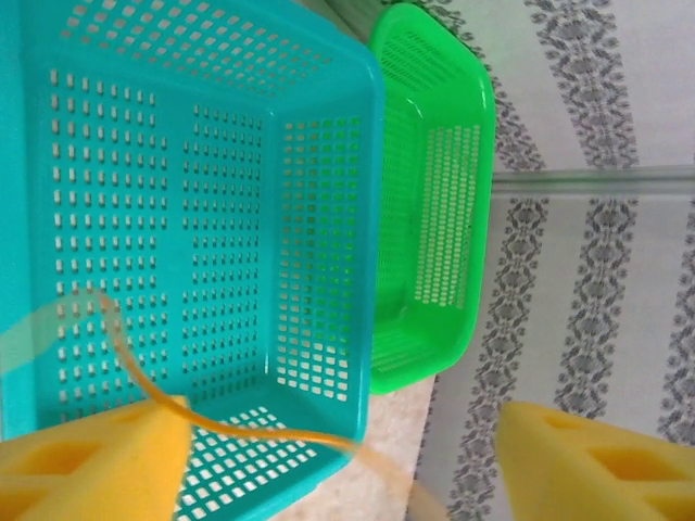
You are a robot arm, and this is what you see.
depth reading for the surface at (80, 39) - 262 millimetres
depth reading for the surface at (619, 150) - 625 millimetres
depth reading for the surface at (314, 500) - 514 millimetres
